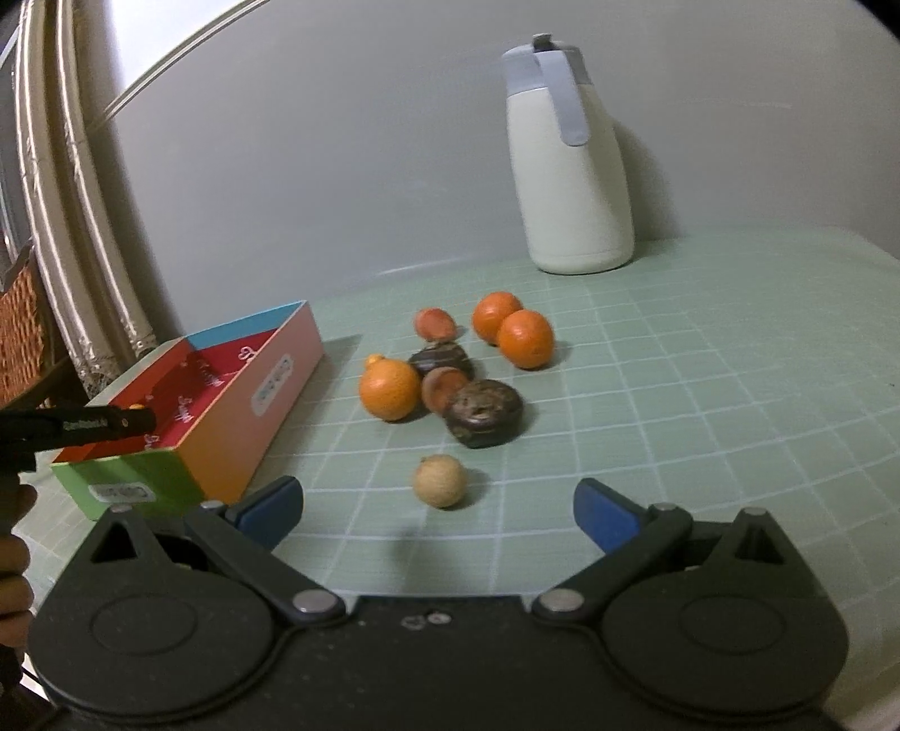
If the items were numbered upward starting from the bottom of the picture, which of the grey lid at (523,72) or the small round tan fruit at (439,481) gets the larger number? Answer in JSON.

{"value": "the grey lid"}

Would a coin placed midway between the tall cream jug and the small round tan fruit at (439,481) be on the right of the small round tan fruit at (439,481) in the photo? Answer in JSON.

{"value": "yes"}

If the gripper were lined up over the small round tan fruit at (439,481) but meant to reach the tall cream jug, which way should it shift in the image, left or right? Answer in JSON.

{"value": "right"}

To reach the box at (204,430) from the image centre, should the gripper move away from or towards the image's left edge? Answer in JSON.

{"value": "towards"}

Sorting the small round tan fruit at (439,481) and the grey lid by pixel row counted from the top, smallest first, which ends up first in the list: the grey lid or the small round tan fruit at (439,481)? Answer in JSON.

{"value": "the grey lid"}

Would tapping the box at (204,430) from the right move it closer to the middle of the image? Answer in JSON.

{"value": "no"}

